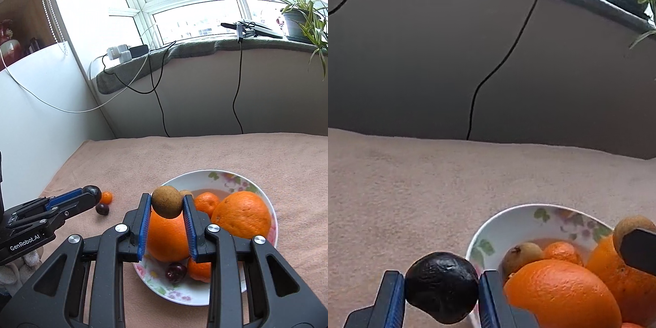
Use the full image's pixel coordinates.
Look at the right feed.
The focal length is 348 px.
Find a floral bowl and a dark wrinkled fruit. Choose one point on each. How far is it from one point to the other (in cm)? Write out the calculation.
Floral bowl: pixel (507, 219), depth ≈ 25.6 cm
Dark wrinkled fruit: pixel (441, 286), depth ≈ 11.7 cm
Difference in the image plane ≈ 5.1 cm
Depth difference = 25.6 − 11.7 = 13.9 cm
Total distance = √(difference in the image plane² + depth difference²) = √(5.1² + 13.9²) = 14.8 cm
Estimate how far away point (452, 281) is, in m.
0.118
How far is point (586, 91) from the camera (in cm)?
54.1
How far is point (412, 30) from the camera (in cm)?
40.1
